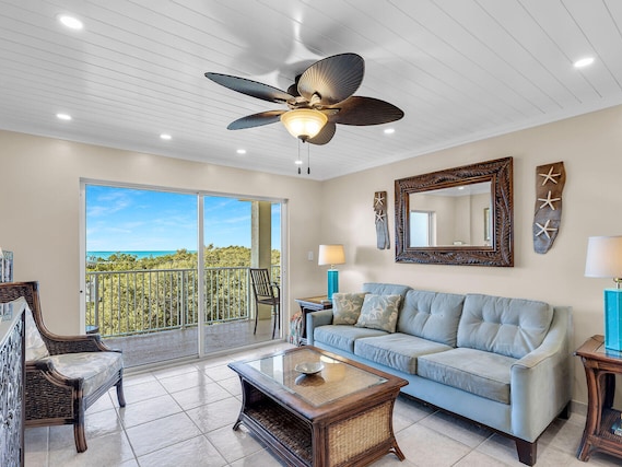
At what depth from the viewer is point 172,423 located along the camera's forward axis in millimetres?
2662

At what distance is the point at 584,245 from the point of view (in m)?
2.70

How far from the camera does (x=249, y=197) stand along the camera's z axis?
4688mm

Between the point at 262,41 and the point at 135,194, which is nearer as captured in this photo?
the point at 262,41

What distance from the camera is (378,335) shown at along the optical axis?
3.44 meters

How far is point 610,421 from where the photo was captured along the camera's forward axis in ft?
7.37

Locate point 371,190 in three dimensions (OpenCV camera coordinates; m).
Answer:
(0.82, -0.58, 4.57)

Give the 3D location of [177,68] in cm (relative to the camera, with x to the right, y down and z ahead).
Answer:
(-85, -105, 213)

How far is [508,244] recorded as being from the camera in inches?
123

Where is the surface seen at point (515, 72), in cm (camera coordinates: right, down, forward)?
(136, -107, 222)

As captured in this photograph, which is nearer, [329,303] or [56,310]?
[56,310]

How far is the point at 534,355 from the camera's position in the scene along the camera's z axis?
7.47 ft

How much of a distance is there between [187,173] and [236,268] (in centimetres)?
181

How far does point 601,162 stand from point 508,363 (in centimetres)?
175

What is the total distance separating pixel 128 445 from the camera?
237 cm

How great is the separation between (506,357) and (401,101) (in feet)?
7.31

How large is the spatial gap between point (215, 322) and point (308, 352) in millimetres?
3045

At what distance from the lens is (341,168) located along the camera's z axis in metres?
4.87

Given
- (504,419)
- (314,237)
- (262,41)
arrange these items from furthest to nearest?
(314,237), (504,419), (262,41)

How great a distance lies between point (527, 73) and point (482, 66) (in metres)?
0.36

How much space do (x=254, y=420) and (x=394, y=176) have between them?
3.14 meters

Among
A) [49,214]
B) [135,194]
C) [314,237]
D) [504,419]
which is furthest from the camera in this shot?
[314,237]

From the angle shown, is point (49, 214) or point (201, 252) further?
point (201, 252)
